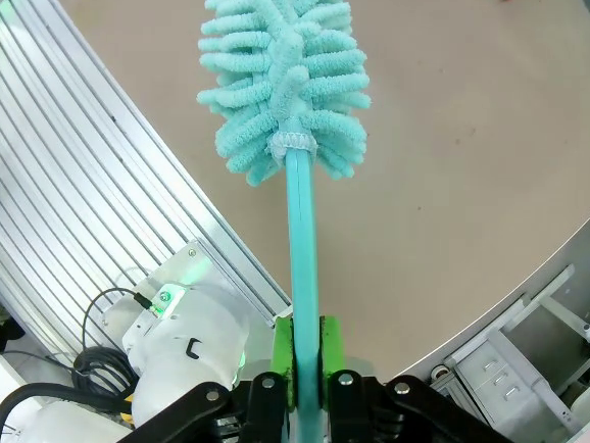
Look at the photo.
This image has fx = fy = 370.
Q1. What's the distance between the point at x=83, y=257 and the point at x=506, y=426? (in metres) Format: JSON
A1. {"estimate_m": 1.437}

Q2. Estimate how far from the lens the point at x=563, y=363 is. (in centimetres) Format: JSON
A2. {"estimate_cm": 152.2}

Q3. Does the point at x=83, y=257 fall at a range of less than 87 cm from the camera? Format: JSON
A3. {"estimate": true}

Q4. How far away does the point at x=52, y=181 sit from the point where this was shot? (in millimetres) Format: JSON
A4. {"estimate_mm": 498}

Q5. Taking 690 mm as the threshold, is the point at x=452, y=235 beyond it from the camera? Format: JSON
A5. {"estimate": false}

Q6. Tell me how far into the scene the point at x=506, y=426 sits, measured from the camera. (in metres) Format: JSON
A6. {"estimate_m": 1.056}

